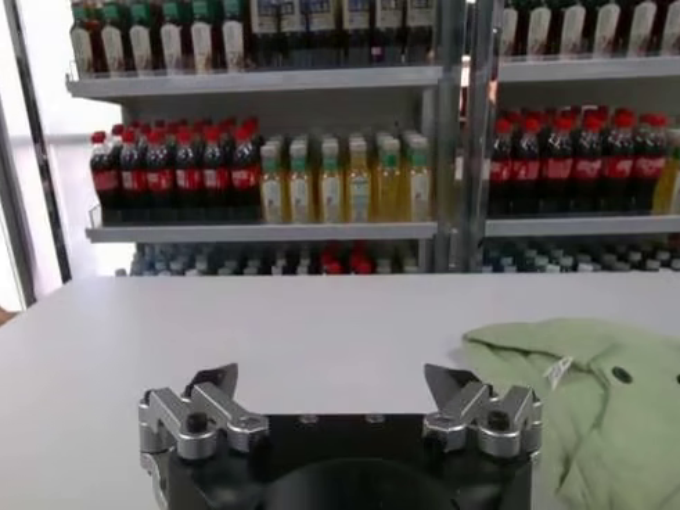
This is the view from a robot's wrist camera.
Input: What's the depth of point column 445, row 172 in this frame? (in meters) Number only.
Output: 1.098
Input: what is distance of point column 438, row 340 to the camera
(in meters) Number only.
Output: 0.472
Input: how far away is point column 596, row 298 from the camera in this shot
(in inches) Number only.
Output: 22.5
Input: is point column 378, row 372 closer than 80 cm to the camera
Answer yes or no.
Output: Yes.
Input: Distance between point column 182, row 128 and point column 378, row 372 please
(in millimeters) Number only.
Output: 968
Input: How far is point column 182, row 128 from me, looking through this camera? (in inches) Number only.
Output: 45.5
